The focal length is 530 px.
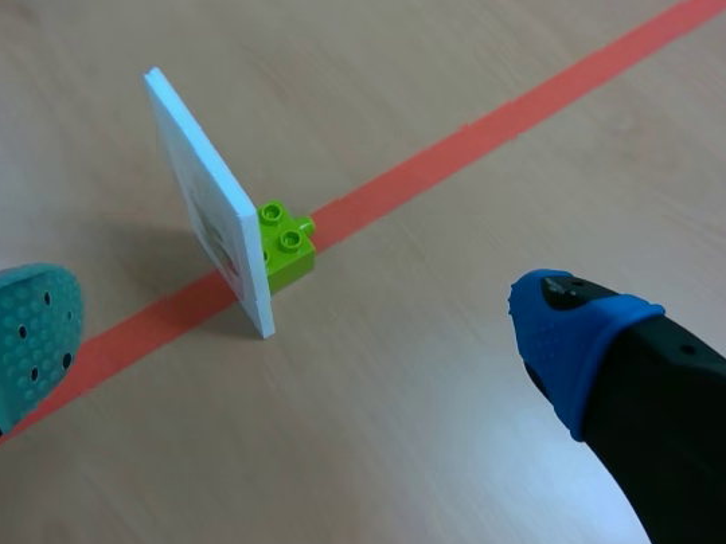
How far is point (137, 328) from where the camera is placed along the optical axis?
23.6 centimetres

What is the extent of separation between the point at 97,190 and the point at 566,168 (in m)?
0.248

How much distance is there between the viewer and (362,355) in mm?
236

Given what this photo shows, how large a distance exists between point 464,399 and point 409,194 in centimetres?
10.8

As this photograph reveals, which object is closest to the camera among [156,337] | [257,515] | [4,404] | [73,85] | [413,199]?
[4,404]

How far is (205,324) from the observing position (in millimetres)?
239

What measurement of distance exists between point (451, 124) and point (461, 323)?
118 millimetres

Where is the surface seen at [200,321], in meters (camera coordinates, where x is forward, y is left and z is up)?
(0.239, 0.074, -0.023)

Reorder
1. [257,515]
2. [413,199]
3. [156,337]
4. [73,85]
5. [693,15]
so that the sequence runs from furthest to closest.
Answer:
[693,15], [73,85], [413,199], [156,337], [257,515]

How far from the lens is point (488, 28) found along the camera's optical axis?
1.084 ft

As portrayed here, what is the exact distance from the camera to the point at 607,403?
0.289 feet

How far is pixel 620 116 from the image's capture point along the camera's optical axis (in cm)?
30.3

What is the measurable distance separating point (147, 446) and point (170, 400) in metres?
0.020

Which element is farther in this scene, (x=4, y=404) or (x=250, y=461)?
(x=250, y=461)

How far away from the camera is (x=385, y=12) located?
33.3 cm

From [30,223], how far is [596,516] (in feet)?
0.958

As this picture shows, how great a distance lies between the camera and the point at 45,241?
25.3 centimetres

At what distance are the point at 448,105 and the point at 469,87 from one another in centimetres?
1.9

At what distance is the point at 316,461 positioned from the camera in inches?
8.47

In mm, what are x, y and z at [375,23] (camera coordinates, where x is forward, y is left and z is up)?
(328, -8, 155)

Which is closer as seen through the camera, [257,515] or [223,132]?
[257,515]

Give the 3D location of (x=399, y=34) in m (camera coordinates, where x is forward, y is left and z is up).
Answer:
(0.325, -0.023, 0.147)

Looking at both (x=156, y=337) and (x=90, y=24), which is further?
(x=90, y=24)
